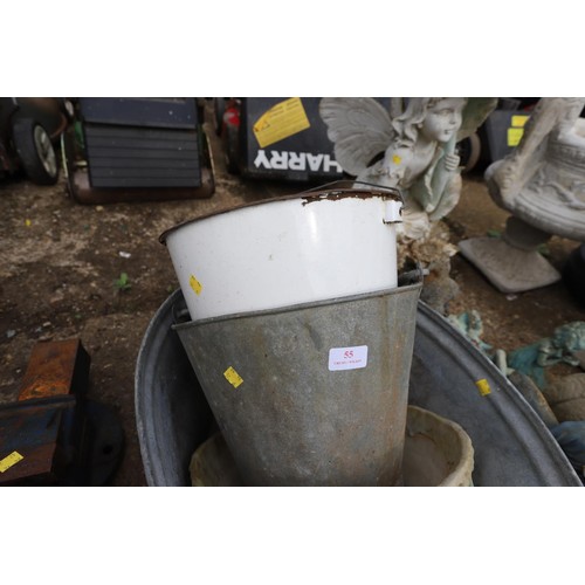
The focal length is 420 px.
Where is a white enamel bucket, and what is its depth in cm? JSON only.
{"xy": [287, 250], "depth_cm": 44.6}
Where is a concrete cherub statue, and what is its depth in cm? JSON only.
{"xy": [406, 149], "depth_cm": 80.3}
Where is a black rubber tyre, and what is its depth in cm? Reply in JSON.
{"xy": [35, 151], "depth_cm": 119.4}
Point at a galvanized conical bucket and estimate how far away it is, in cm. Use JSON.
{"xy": [310, 386], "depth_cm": 46.3}
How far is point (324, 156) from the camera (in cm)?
134.0
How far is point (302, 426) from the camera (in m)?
0.475
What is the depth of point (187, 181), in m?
1.275
